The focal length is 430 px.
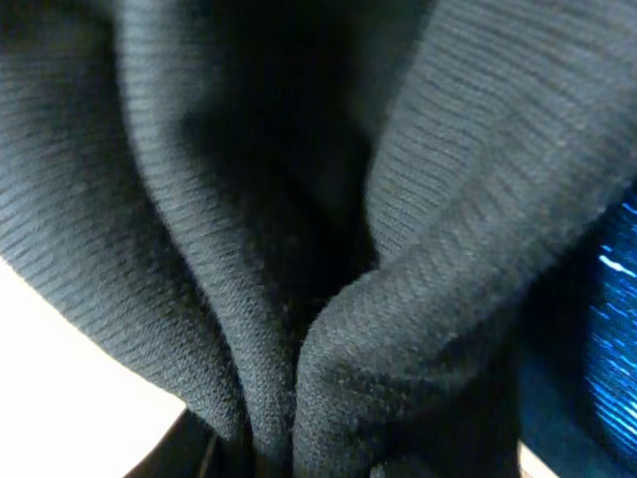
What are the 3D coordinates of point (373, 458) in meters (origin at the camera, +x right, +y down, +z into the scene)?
(0.008, 0.031, 0.062)

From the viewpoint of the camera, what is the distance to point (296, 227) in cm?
8.4

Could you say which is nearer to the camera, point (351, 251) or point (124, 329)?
point (124, 329)

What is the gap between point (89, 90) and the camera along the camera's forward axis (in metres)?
0.07

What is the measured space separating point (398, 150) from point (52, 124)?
0.06 metres

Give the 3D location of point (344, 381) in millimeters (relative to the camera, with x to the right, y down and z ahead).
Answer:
(4, 21, 64)

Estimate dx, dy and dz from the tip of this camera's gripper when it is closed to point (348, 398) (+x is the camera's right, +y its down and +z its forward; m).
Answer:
(0.012, -0.010, -0.031)

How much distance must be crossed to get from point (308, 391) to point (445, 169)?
3.9 cm

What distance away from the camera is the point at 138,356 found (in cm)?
6.9

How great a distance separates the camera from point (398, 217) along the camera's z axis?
0.231ft

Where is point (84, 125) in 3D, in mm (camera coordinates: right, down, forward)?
(-40, -19, 70)

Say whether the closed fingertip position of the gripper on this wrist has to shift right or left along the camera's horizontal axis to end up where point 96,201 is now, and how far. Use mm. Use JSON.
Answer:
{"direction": "left", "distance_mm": 28}

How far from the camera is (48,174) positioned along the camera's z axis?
2.60 inches

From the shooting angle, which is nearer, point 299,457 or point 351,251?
point 299,457

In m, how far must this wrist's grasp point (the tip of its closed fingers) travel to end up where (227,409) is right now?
0.03

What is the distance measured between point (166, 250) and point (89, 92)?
0.03 metres

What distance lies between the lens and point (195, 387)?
2.69 inches

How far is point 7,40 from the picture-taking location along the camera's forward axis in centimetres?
6.7

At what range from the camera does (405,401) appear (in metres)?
0.07

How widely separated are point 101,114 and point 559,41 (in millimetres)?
69

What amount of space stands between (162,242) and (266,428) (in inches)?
1.37

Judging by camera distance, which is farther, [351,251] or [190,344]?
[351,251]

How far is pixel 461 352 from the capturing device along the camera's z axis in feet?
0.23
